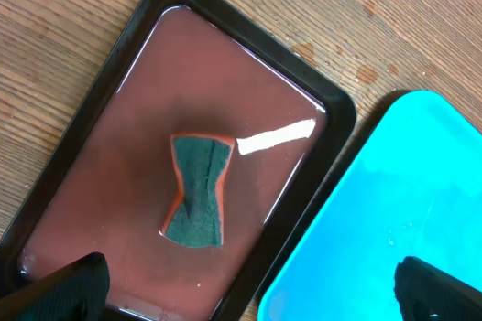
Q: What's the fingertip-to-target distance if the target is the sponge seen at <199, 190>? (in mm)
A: 152mm, roughly.
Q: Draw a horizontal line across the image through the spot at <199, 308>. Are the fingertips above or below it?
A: In the image, the fingertips are above the spot at <199, 308>.
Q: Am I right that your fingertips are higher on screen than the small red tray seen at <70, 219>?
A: No.
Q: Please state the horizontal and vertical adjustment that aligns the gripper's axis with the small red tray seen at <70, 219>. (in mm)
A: Move the gripper 151mm to the left and 76mm down.
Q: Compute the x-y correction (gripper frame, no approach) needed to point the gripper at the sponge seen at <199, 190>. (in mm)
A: The in-plane displacement from the gripper axis to the sponge seen at <199, 190> amounts to 43mm to the left and 53mm down.
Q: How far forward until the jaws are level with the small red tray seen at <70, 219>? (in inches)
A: About 5.1in along the axis.
